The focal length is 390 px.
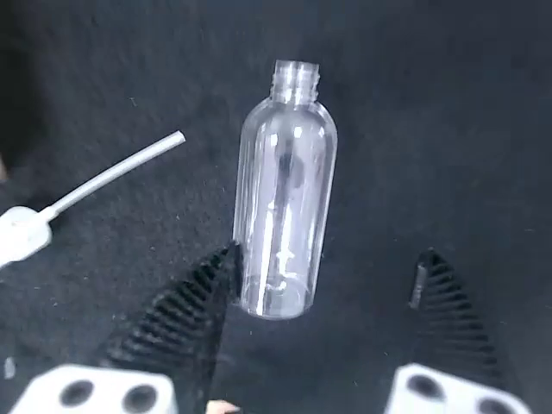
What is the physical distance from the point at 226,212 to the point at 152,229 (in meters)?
0.041

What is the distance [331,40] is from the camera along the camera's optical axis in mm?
173

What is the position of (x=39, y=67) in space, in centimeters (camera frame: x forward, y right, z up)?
(18.3, -10.8, 6.3)

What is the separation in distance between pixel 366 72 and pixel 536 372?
203 millimetres

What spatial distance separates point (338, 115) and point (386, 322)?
0.395ft

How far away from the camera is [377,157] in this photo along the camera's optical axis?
0.624 ft

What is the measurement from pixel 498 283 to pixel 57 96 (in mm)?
243

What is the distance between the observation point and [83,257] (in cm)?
21.5

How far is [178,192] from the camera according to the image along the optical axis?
200 mm

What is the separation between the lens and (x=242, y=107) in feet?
0.606

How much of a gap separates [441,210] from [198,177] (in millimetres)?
123

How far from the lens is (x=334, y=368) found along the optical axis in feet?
0.773

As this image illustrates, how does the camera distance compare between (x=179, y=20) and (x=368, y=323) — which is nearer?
(x=179, y=20)

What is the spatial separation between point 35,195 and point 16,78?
5.8 cm

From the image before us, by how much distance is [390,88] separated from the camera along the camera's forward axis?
179 mm

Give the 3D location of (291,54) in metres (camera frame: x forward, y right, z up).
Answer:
(0.176, 0.009, 0.067)

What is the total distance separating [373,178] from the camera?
0.636ft

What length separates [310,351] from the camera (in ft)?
0.760

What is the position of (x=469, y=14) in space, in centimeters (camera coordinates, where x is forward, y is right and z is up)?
(16.7, 8.5, 8.1)

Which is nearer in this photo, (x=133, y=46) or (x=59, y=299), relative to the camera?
(x=133, y=46)
